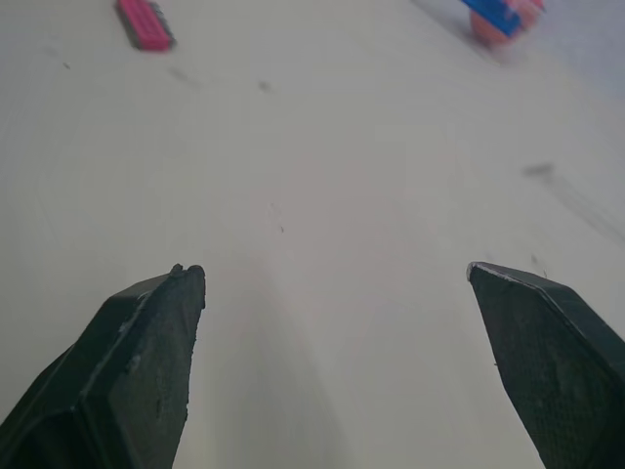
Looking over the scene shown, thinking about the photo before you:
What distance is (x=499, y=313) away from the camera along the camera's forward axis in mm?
87

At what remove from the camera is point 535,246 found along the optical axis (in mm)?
267

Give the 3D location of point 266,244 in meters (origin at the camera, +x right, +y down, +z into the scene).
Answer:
(-0.021, 0.004, 0.173)

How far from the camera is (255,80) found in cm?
24.7

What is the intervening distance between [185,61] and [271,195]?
0.11 metres

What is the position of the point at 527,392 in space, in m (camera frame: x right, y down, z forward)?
(0.042, 0.031, 0.075)

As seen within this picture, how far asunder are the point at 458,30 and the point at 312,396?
0.54m

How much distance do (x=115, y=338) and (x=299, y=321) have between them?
100 millimetres

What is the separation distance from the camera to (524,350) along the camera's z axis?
0.08 meters

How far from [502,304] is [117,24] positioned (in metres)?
0.25

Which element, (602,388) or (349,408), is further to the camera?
(349,408)

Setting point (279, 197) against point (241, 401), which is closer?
point (241, 401)

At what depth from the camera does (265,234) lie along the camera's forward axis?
176 millimetres

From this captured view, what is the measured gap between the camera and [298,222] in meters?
0.19

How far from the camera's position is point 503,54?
1.732ft

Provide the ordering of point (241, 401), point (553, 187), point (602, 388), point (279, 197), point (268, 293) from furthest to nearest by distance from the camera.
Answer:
point (553, 187) → point (279, 197) → point (268, 293) → point (241, 401) → point (602, 388)

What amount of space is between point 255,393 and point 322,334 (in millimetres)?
38

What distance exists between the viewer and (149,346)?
0.07 m

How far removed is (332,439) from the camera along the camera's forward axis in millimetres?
132

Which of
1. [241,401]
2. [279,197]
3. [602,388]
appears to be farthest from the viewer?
[279,197]

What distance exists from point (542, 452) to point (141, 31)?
26.6cm

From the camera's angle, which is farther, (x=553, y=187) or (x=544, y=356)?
(x=553, y=187)

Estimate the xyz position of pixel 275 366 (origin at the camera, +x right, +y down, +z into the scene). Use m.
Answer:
(-0.014, 0.048, 0.139)
